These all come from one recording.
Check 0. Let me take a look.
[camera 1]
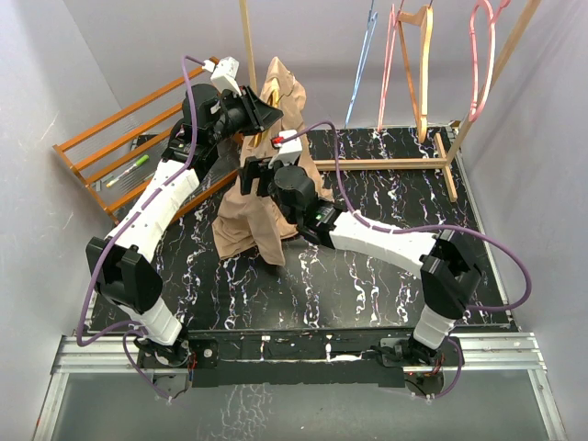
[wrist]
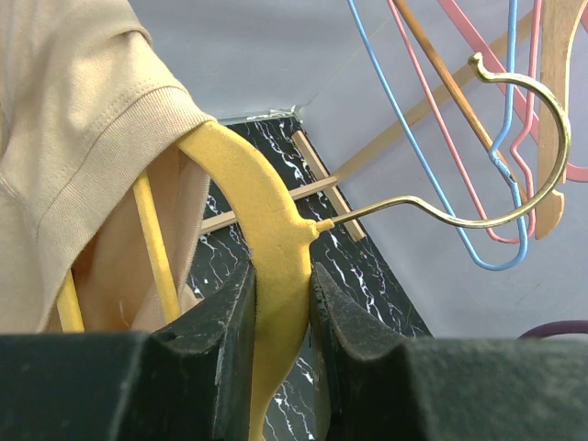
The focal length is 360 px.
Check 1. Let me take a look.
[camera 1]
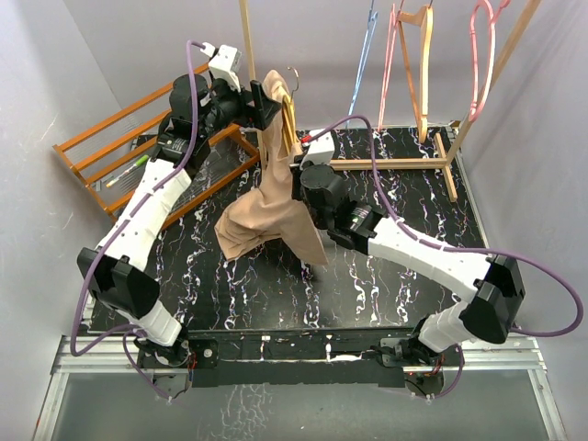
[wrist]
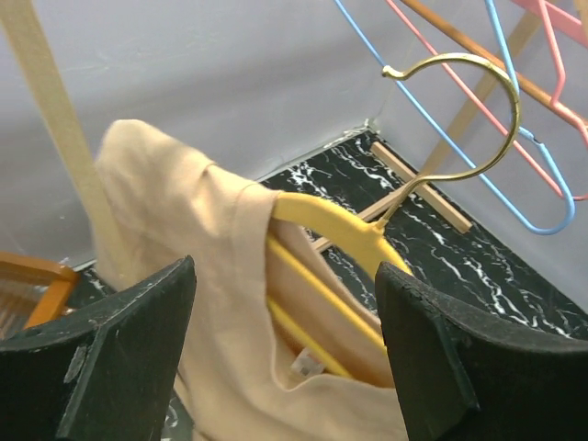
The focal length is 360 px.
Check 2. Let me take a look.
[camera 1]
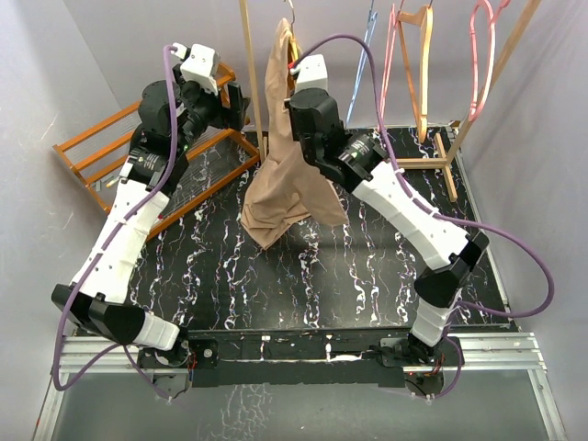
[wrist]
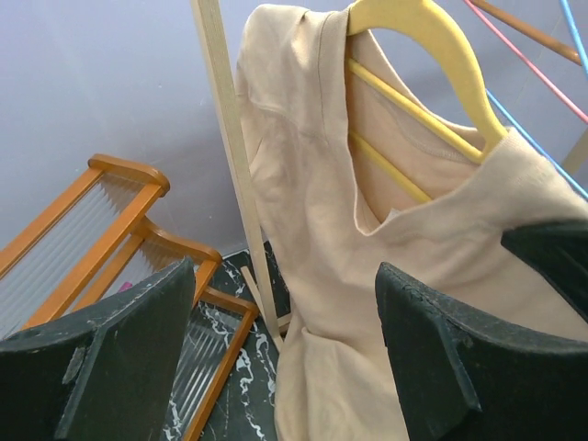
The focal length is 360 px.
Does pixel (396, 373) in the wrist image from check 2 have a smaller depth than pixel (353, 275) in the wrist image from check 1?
Yes

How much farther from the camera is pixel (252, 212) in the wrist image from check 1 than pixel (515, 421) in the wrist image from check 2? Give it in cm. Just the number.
15

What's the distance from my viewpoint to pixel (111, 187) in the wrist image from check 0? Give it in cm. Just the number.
15

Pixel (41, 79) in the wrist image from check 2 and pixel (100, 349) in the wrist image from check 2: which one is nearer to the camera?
pixel (100, 349) in the wrist image from check 2

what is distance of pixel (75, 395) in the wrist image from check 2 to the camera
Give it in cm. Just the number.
7

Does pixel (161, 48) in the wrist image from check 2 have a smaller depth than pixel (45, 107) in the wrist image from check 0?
No

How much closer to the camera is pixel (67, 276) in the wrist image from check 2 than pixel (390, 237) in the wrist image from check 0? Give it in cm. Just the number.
48

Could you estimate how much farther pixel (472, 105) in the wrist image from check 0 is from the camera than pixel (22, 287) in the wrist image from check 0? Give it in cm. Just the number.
45

